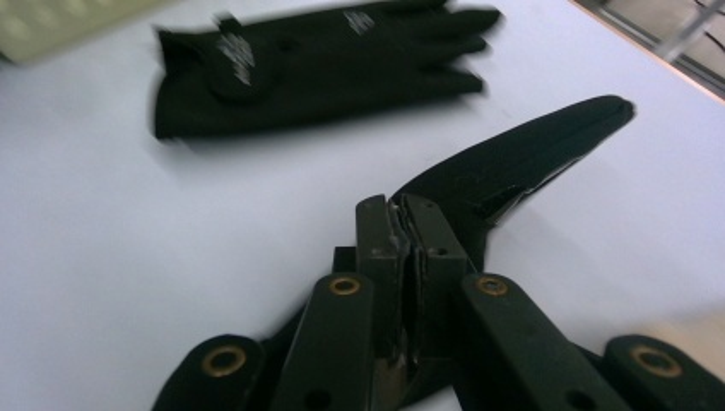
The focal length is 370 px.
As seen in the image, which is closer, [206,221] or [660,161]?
[206,221]

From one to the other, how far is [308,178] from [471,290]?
0.138 m

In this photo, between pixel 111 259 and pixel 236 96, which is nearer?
pixel 111 259

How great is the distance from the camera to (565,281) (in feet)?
0.610

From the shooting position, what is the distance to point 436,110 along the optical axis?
0.741 ft

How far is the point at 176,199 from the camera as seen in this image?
0.606 ft

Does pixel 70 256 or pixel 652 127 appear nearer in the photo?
pixel 70 256

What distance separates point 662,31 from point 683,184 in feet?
4.647

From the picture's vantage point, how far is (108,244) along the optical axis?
17.2 centimetres

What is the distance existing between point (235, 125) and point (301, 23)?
0.276 ft

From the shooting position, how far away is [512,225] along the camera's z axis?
19.7 centimetres

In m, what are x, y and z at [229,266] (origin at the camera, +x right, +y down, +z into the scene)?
(-0.062, 0.029, 0.173)

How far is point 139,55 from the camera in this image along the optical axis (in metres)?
0.220

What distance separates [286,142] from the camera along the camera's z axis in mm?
205

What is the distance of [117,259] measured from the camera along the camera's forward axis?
0.169 m

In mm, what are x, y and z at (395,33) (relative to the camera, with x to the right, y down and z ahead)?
(20, -103, 224)

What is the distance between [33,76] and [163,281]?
0.147 m
